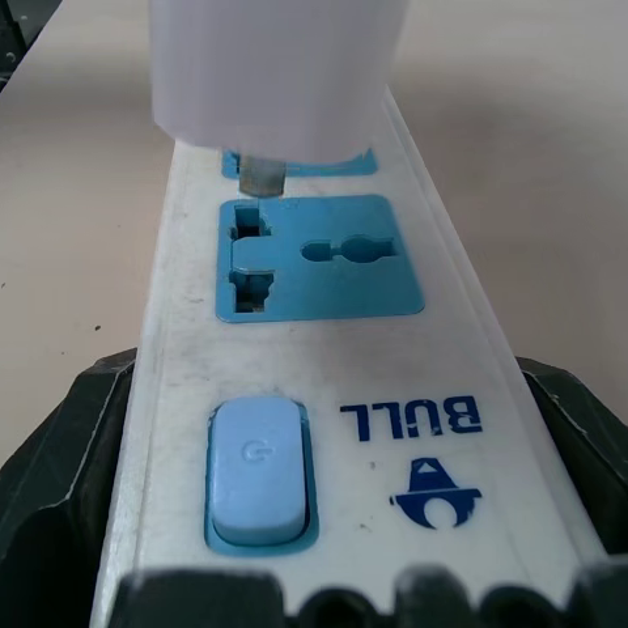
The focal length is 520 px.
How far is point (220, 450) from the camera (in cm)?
6.5
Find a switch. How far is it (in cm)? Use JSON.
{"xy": [259, 472], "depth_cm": 6.3}
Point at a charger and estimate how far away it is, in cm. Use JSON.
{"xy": [272, 67], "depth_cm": 5.7}
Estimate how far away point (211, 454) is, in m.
0.065
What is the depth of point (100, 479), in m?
0.065
